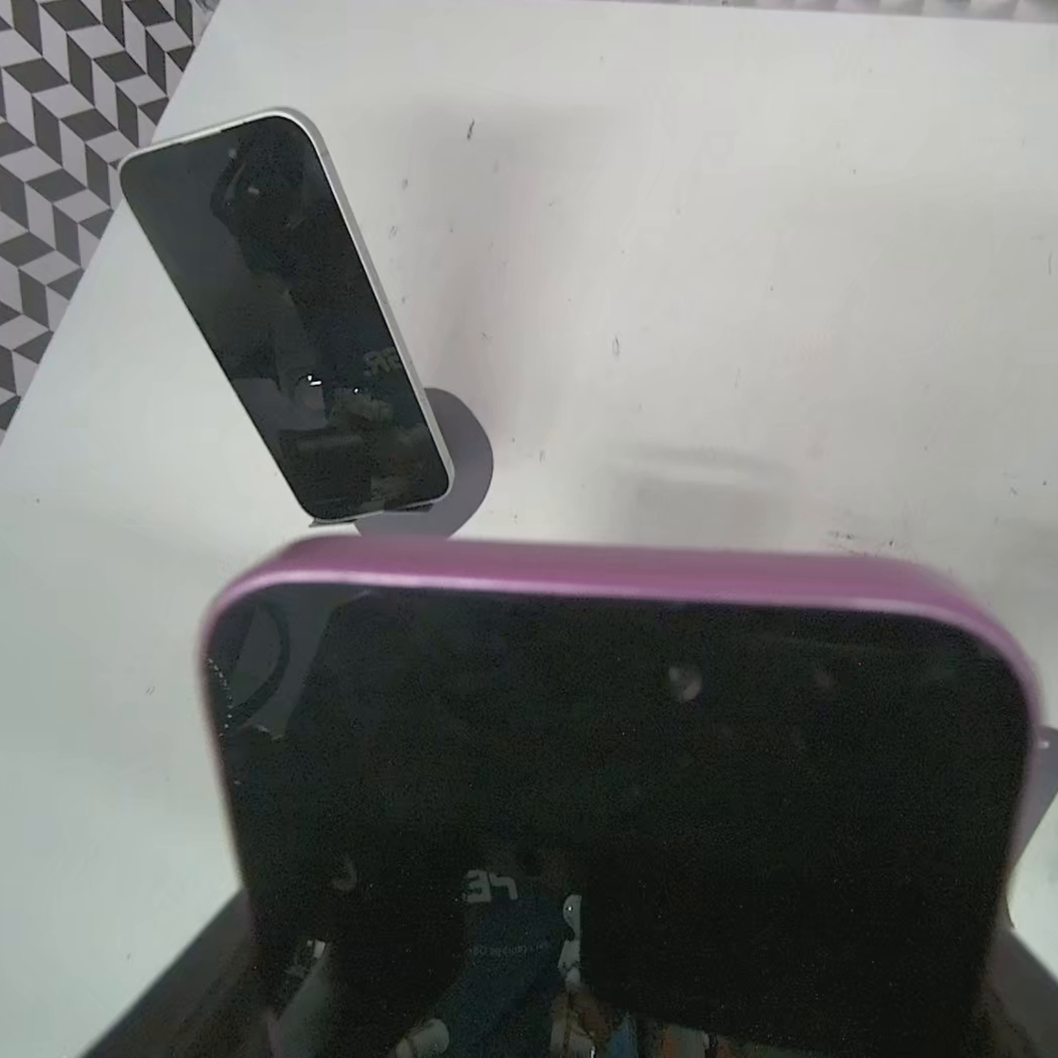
For the phone seen at [236, 202], the width is 6.8cm.
The distance from the camera to the phone seen at [236, 202] is 22.1cm.
